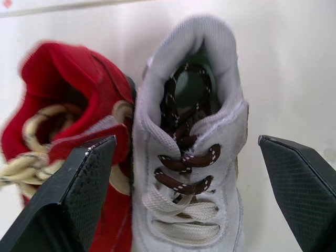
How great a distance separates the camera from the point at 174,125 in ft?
0.354

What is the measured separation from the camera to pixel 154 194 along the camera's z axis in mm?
100

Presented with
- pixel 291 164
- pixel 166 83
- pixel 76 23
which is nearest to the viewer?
pixel 291 164

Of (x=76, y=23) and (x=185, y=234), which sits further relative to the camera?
(x=76, y=23)

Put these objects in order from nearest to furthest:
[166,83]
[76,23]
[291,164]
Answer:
1. [291,164]
2. [166,83]
3. [76,23]

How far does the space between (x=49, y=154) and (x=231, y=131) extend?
8.3cm

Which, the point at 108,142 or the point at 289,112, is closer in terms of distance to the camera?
the point at 108,142

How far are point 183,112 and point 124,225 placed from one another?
7.8 cm

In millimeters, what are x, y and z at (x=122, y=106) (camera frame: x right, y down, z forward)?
(-26, -12, 120)

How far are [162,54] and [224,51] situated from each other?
3.0 cm

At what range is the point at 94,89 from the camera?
103 mm

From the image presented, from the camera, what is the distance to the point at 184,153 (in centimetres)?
9.4

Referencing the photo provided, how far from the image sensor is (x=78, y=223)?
64 millimetres

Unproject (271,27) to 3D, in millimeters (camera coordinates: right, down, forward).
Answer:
(68, -65, 134)

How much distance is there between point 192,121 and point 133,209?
0.062 meters

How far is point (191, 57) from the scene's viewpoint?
4.19 inches

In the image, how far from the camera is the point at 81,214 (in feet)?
0.214

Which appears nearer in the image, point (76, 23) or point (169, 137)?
point (169, 137)

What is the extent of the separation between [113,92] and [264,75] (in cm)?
9.6

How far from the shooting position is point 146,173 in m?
0.100

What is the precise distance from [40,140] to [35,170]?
0.020 metres

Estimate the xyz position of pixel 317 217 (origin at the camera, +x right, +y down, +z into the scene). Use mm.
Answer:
(45, 27, 61)

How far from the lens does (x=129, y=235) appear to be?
0.427 ft
